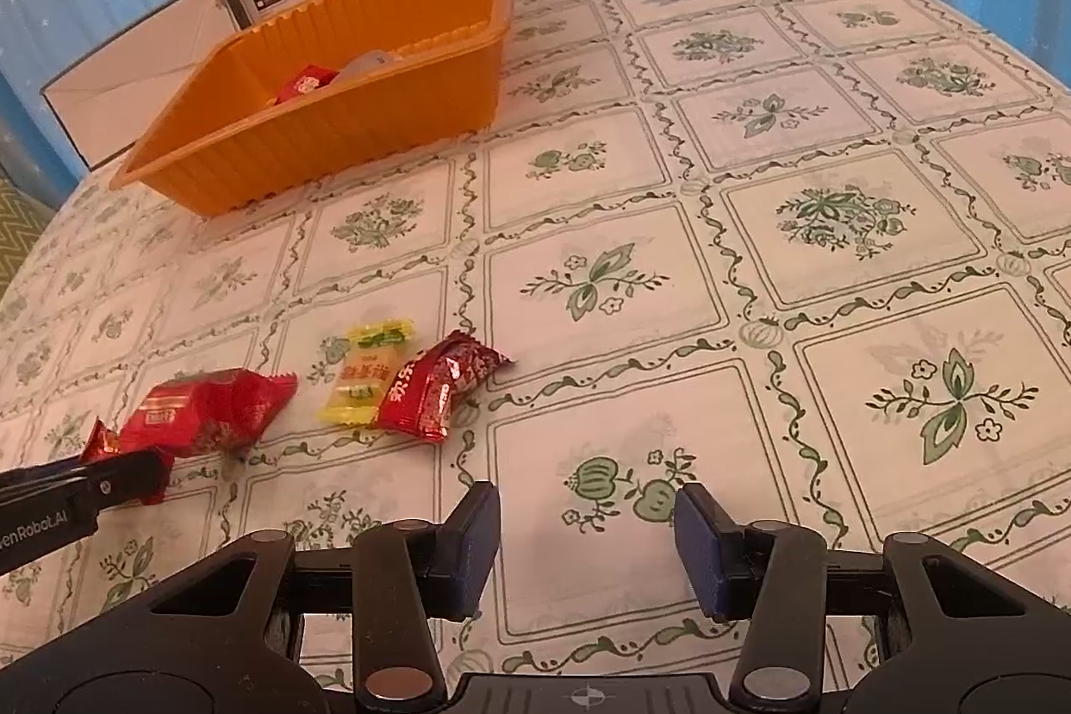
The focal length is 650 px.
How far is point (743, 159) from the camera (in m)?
0.269
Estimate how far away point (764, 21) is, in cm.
35.7
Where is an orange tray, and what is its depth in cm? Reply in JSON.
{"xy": [222, 149], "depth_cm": 31.8}
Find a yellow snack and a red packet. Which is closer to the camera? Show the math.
Yellow snack: at (375, 355), depth: about 22.9 cm
Red packet: at (423, 394), depth: about 20.6 cm
Compare the depths: 20.6 < 22.9
Answer: red packet
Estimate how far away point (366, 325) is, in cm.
25.9
